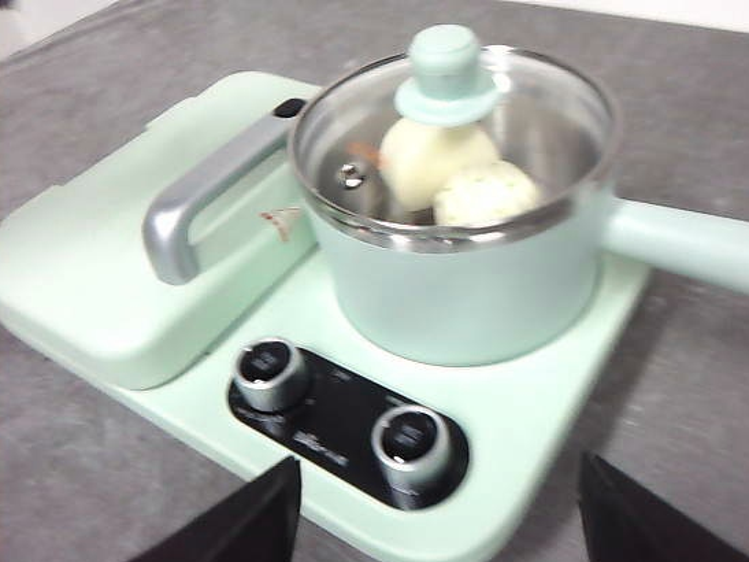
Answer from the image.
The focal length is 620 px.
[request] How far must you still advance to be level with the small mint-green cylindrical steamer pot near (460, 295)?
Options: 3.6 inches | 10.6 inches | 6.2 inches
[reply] 6.2 inches
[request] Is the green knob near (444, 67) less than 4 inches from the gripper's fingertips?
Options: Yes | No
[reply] No
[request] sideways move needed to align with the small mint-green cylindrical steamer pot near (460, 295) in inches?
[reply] 0.4 inches right
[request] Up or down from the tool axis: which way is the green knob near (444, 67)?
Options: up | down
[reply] up
